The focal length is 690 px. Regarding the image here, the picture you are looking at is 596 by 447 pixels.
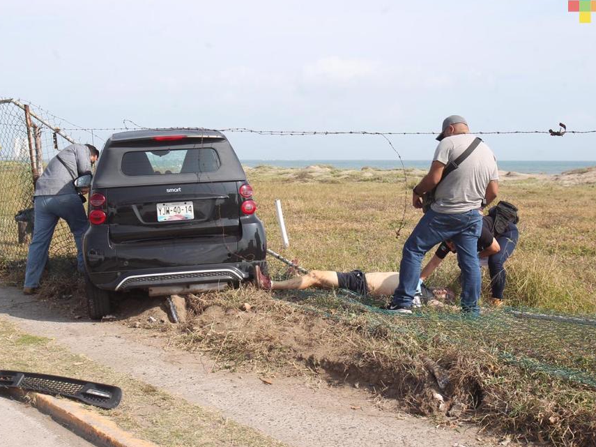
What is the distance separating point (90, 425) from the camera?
14.3ft

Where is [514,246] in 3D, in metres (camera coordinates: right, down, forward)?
(2.41, 0.26, 7.63)

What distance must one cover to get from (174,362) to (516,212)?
406cm

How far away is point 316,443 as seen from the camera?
4.22m

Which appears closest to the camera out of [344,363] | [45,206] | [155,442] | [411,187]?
[155,442]

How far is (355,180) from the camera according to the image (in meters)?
40.7

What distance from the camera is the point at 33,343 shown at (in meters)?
6.32

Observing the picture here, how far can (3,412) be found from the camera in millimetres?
4827

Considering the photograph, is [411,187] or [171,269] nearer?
[171,269]

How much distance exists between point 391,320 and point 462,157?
156 cm

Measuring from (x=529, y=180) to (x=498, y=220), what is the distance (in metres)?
41.3

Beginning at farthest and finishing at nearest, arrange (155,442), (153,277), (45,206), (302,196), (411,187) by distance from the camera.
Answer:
(411,187), (302,196), (45,206), (153,277), (155,442)

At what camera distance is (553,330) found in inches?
211

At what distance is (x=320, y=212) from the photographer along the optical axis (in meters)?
18.2

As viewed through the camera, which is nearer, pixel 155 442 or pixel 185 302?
pixel 155 442

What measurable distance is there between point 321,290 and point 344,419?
272cm

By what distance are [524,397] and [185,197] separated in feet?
12.3

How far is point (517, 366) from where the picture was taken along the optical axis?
182 inches

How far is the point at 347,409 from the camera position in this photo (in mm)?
4805

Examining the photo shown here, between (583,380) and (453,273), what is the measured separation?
12.1 feet

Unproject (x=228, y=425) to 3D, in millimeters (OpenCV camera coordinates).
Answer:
(-444, 1289, 4407)

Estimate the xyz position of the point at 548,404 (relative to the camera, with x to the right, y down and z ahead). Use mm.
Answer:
(1526, 1101, 4163)

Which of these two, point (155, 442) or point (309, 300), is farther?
point (309, 300)
